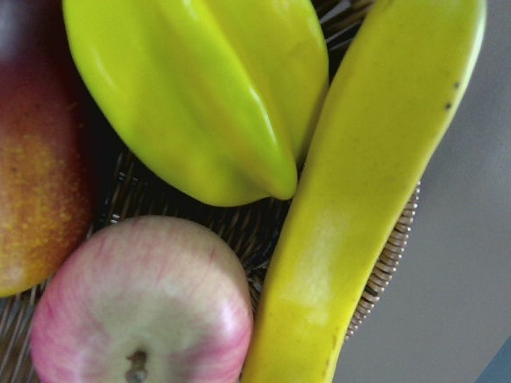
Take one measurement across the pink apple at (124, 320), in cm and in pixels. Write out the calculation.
True span ≈ 7.4 cm
Edge pixels: (33, 320), (251, 320)
Span in the image = 251 - 33 = 218 px
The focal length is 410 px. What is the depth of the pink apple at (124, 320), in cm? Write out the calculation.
Distance = focal length * true span / span in the image = 410 * 7.4 / 218 = 13.9 cm
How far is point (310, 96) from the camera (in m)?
0.134
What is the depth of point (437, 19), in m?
0.100
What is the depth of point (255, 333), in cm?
15.4
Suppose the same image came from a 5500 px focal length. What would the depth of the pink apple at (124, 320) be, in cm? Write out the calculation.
Distance = focal length * true span / span in the image = 5500 * 7.4 / 218 = 186.7 cm
